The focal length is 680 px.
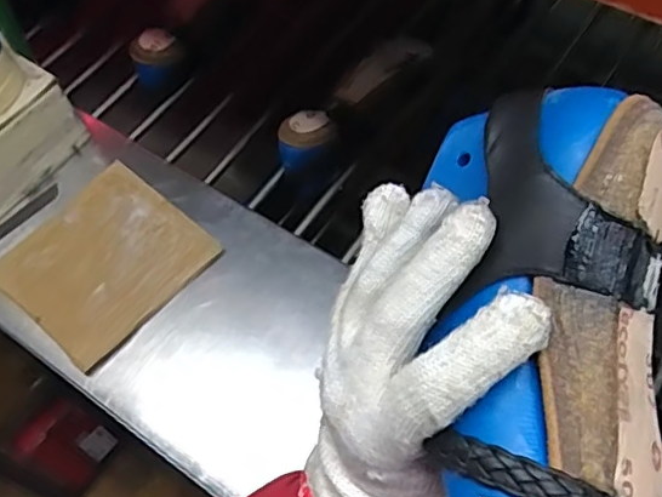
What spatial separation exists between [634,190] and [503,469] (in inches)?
4.10

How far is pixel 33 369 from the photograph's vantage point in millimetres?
1045

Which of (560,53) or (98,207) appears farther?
(560,53)

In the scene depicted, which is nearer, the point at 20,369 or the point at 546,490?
the point at 546,490

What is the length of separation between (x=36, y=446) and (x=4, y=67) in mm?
722

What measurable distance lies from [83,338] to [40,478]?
73.1 cm

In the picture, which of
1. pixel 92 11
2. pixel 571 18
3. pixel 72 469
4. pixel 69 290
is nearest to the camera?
pixel 69 290

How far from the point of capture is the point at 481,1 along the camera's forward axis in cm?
89.3

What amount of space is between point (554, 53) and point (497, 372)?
0.766 metres

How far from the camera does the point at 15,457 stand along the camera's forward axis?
3.889ft

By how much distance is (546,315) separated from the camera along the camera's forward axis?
21.8cm

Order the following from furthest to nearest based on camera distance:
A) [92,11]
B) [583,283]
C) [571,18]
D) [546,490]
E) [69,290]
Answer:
1. [92,11]
2. [571,18]
3. [69,290]
4. [583,283]
5. [546,490]

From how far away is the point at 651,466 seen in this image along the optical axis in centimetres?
23.5

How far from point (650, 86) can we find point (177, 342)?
644 mm

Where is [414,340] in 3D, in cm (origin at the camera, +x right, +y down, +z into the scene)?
(3.1, 3.4, 24.8)

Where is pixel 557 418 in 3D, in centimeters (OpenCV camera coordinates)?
(7.2, 5.4, 21.2)

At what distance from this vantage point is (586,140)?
0.767 feet

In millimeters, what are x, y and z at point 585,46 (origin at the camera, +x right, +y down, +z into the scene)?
(338, -269, 886)

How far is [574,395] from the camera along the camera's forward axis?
0.215 meters

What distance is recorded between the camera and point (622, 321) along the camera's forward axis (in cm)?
23.0

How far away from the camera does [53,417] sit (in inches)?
46.59

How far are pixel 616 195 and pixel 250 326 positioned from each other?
1.533ft

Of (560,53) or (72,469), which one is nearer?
(560,53)
